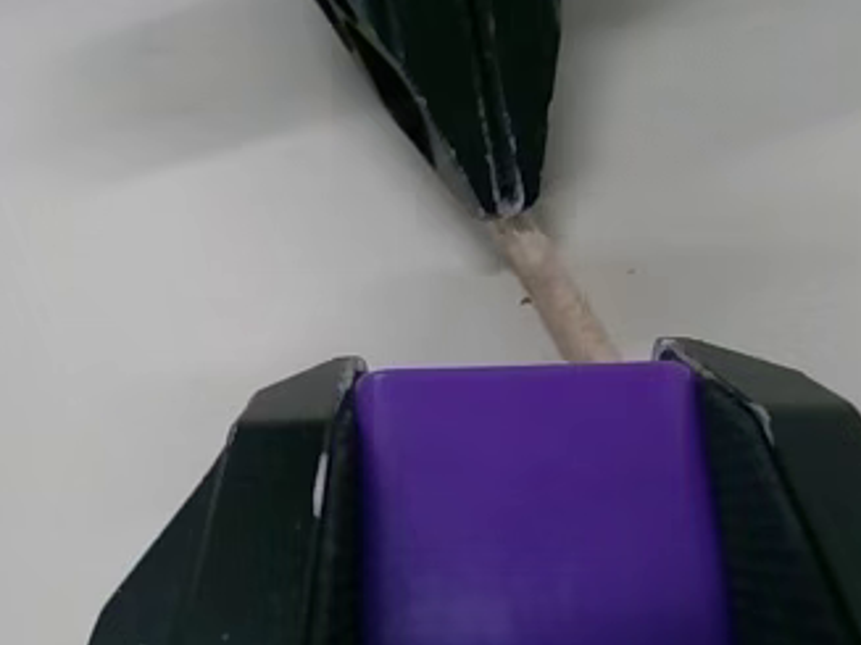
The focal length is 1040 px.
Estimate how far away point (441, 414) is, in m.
0.083
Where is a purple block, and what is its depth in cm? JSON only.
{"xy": [541, 543], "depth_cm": 7.7}
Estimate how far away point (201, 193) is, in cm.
12.8
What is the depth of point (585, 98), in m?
0.129
